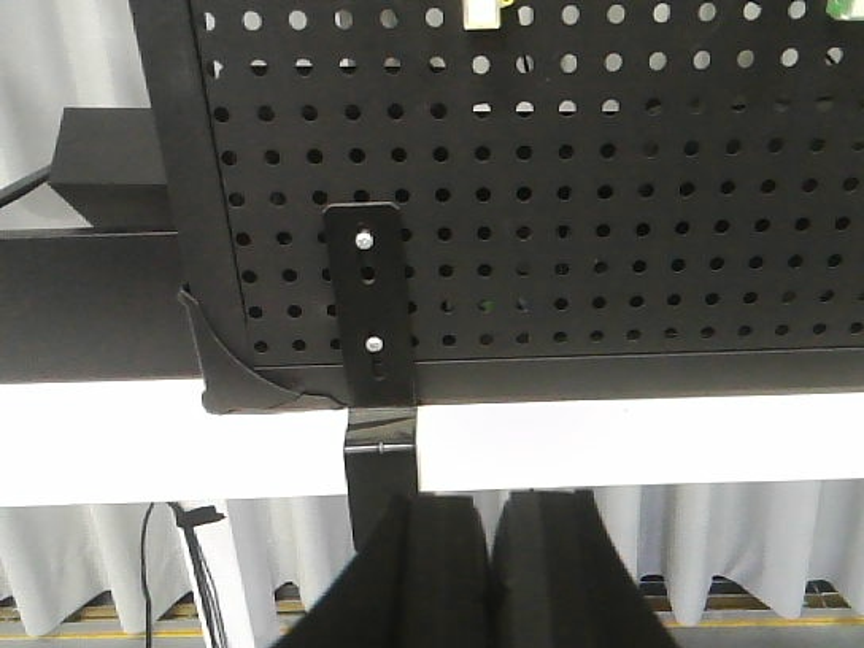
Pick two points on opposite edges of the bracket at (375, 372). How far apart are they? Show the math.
Physical span ≈ 2.9 cm
Edges: (347, 375), (413, 369)
Span in pixels = √((413 - 347)² + (375 - 369)²) = 66 px
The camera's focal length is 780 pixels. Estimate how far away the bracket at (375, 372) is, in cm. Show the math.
Distance from the camera = focal length × physical span / span in pixels = 780 × 2.9 / 66 = 34.3 cm
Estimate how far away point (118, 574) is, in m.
1.256
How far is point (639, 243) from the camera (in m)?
0.327
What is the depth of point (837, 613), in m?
1.344
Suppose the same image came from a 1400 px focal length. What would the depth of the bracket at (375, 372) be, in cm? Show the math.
Distance from the camera = focal length × physical span / span in pixels = 1400 × 2.9 / 66 = 61.5 cm
